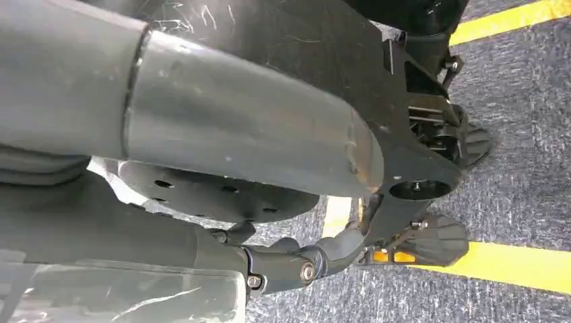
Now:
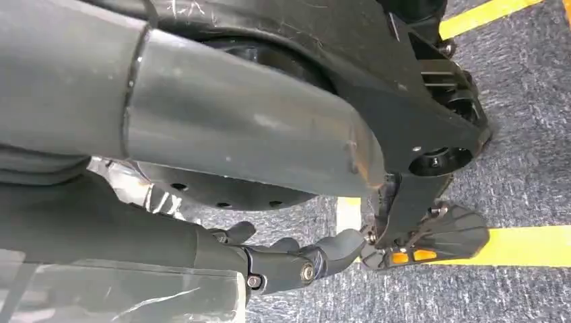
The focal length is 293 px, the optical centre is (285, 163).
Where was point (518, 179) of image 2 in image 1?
[507, 197]
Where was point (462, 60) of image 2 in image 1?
[475, 67]
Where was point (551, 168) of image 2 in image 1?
[540, 192]
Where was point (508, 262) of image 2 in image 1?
[482, 275]
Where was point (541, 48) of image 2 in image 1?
[556, 67]
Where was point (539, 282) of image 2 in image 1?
[506, 298]
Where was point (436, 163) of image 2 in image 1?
[417, 188]
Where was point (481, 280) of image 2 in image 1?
[453, 288]
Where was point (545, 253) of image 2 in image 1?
[517, 272]
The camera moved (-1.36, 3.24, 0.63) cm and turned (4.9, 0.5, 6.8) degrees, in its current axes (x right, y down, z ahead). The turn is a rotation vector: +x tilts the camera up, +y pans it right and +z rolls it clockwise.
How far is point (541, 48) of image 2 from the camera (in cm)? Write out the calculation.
In image 1: (556, 67)
Lens distortion: small
With the camera's turn undone = (556, 67) rotated by (-4.9, -0.5, -6.8) degrees = (533, 65)
Shift in y = 65 - 48 = 17 px
Pixels from centre = 65 - 163 = -98 px
Depth = (focal length * move down - pixels from centre * move ahead) / shift = (293 * 3.24 - (-98) * 0.63) / 17 = (949.32 - (-61.74)) / 17 = 1011.06 / 17 = 59.5 cm
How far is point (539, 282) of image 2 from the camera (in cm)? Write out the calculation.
In image 1: (506, 298)
Lens distortion: small
With the camera's turn undone = (506, 298) rotated by (-4.9, -0.5, -6.8) degrees = (527, 300)
Shift in y = 300 - 282 = 18 px
Pixels from centre = 300 - 163 = 137 px
Depth = (focal length * move down - pixels from centre * move ahead) / shift = (293 * 3.24 - 137 * 0.63) / 18 = (949.32 - 86.31) / 18 = 863.01 / 18 = 47.9 cm
